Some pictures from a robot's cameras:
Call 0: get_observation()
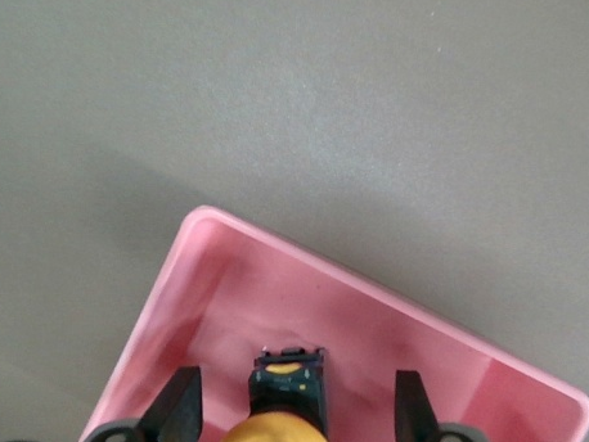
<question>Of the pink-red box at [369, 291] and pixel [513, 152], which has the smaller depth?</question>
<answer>The pink-red box at [369, 291] sits closer.</answer>
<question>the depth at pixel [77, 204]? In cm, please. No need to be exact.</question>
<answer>23 cm from the camera.</answer>
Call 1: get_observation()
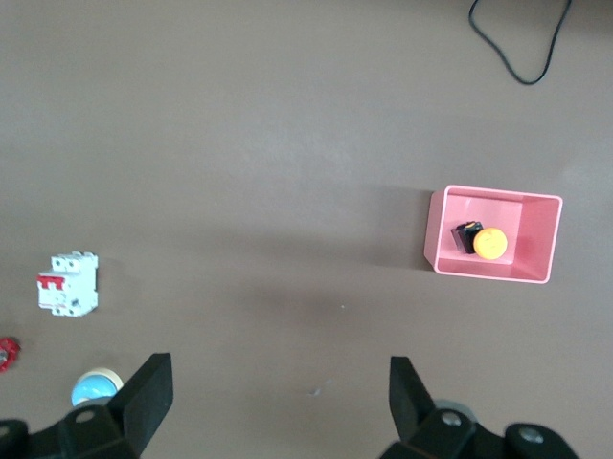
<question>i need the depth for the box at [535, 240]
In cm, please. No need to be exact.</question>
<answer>48 cm, roughly.</answer>
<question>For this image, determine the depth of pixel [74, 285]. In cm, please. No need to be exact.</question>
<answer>I'd say 47 cm.</answer>
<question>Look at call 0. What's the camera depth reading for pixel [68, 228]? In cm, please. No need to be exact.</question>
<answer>About 24 cm from the camera.</answer>
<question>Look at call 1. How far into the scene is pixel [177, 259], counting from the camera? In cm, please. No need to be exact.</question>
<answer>I'd estimate 52 cm.</answer>
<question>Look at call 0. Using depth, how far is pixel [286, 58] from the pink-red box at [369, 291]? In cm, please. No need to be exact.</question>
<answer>It's about 11 cm.</answer>
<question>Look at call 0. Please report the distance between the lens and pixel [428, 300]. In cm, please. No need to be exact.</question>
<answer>22 cm.</answer>
